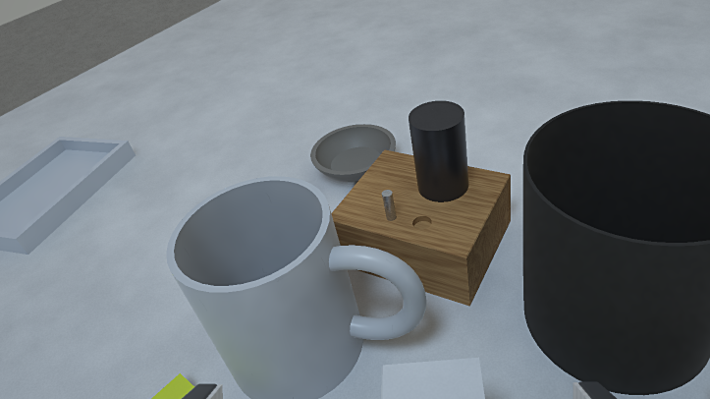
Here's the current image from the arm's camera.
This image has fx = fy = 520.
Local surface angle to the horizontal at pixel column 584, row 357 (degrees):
88
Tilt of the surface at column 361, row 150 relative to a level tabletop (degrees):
3
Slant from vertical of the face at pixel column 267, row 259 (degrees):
0
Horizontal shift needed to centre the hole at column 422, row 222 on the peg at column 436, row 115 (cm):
3.1
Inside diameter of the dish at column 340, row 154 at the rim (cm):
5.4
